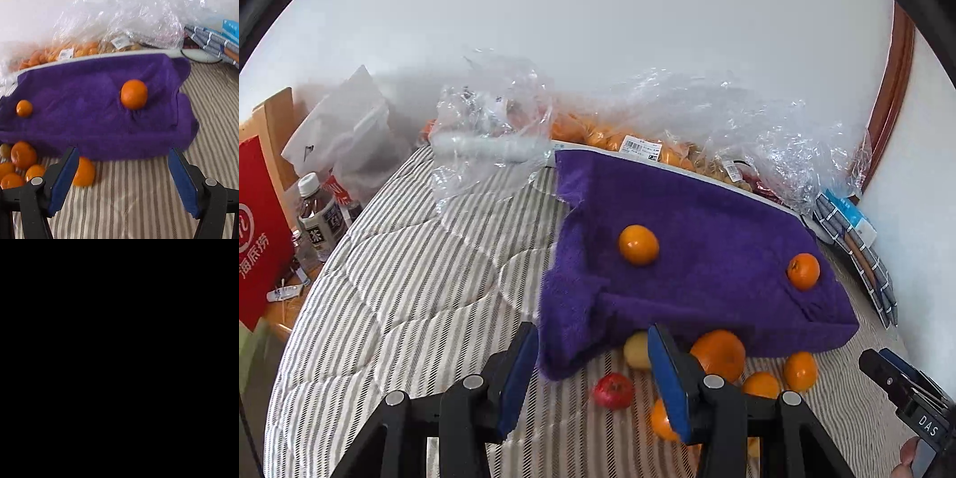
distance from camera to the purple towel at (x=81, y=113)? Report lengths in cm. Return JSON. -> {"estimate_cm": 25.8}
distance from camera to the point at (x=124, y=142)? Report lengths in cm. Return JSON. -> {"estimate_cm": 17.6}
distance from camera to the point at (x=159, y=206)? Report lengths in cm. Return JSON. -> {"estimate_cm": 15.0}
distance from camera to the striped bed at (x=237, y=139)? Report lengths in cm. Return JSON. -> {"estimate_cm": 18.0}
distance from camera to the point at (x=82, y=189)? Report lengths in cm. Return JSON. -> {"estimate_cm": 17.6}
